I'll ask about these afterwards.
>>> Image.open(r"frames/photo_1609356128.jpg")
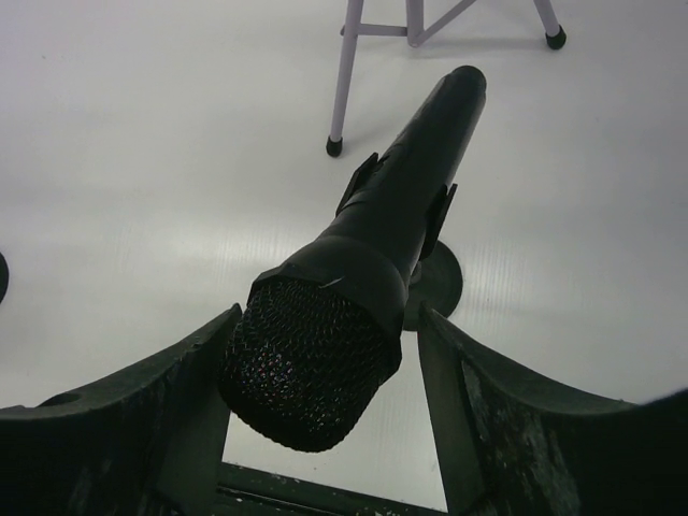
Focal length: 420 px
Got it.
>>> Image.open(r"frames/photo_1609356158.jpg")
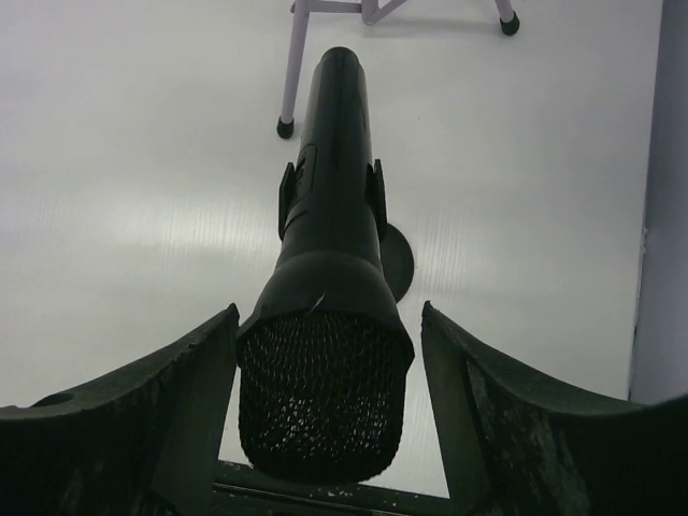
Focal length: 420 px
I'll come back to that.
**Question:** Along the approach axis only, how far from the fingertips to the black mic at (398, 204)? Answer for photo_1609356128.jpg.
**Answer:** 3.4 centimeters

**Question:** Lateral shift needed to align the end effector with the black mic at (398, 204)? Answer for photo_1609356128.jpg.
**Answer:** right: 2.5 centimeters

